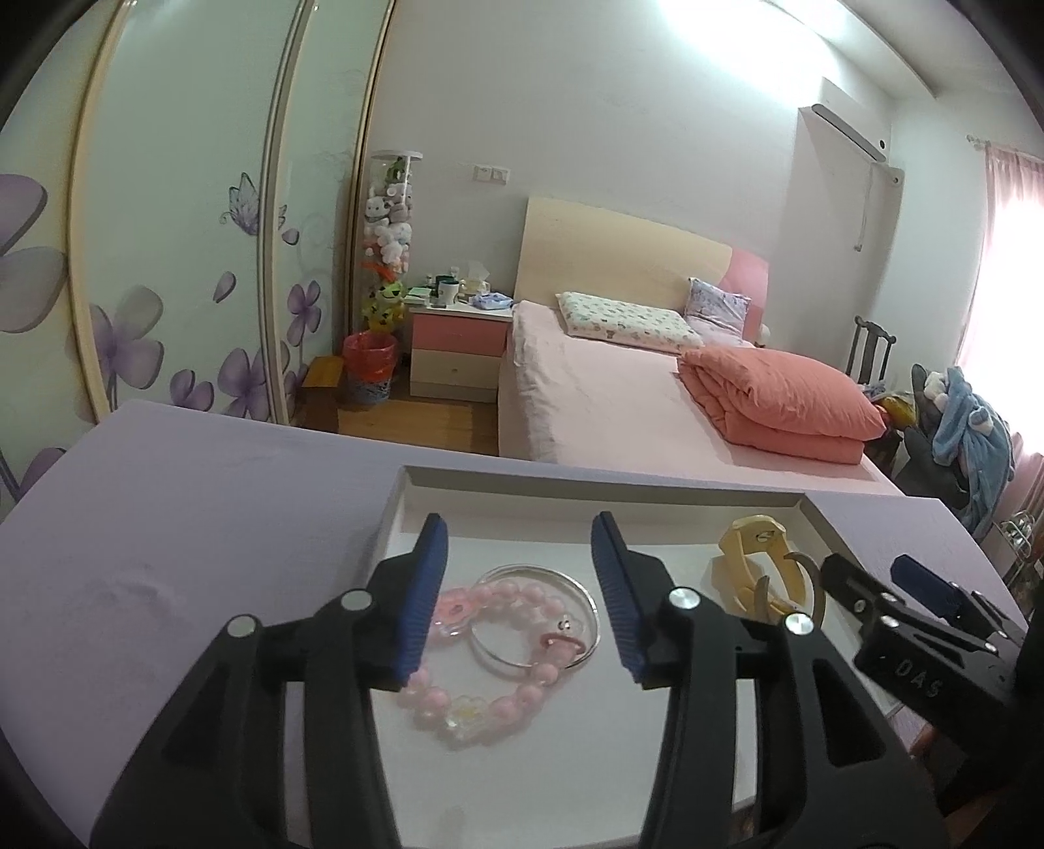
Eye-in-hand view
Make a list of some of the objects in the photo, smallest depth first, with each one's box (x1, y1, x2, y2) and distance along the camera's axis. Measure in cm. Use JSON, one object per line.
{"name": "pink bead bracelet", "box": [402, 565, 598, 743], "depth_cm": 16.5}
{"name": "yellow hair claw clip", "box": [718, 515, 825, 625], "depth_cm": 23.3}
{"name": "red folded quilt", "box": [679, 347, 885, 464], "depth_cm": 98.6}
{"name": "bed", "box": [499, 199, 901, 496], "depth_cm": 114.6}
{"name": "plush toy", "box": [363, 197, 390, 237], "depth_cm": 159.2}
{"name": "pillow", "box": [557, 292, 703, 353], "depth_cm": 165.5}
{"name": "red trash bin", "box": [343, 330, 399, 405], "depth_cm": 167.4}
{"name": "plush toy", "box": [388, 221, 412, 246], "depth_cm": 167.8}
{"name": "plush toy", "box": [381, 241, 404, 270], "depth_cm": 170.1}
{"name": "plush toy", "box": [376, 280, 405, 302], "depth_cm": 179.1}
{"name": "pillow", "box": [684, 315, 754, 347], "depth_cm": 185.1}
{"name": "pillow", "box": [684, 278, 751, 338], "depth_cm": 191.1}

